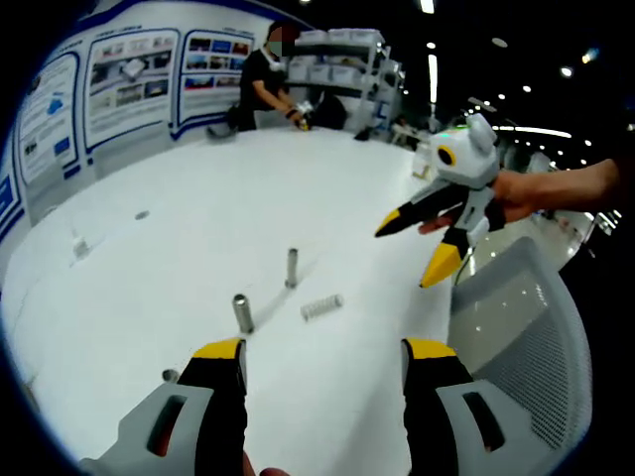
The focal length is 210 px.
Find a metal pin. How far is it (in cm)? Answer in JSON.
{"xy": [241, 302], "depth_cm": 17.3}
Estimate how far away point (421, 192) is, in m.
0.26
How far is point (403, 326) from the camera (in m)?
0.24
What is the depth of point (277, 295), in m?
0.26
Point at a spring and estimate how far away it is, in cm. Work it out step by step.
Location: (320, 306)
Endpoints: (301, 314), (343, 298)
Size in pixels = sqrt((343 - 301)**2 + (314 - 298)**2) = 45 px
Physical size ~ 5.4 cm
Distance from the camera = focal length * physical size / size in pixels = 210 * 5.4 / 45 = 25.2 cm
